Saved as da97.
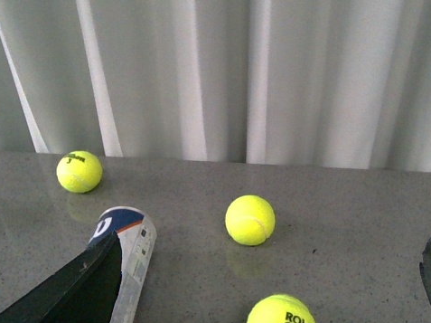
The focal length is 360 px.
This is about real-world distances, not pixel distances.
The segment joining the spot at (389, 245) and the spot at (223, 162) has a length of 34.2 centimeters.
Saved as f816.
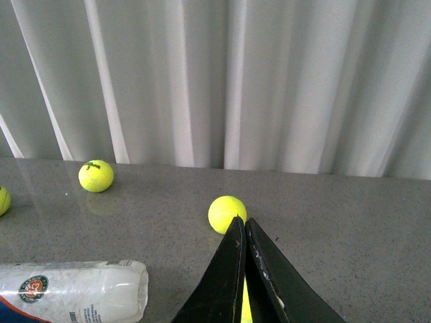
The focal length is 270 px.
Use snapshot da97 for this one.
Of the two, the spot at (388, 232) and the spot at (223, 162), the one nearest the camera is the spot at (388, 232).
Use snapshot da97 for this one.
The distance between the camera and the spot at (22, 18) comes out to 60.6 centimeters.
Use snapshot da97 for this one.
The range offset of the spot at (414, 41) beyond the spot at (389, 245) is 8.3 centimeters.
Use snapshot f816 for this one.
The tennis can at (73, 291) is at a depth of 28.5 centimeters.
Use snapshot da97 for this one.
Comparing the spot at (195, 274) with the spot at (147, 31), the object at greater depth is the spot at (147, 31).
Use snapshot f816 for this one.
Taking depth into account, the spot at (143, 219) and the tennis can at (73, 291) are 23.8 centimeters apart.
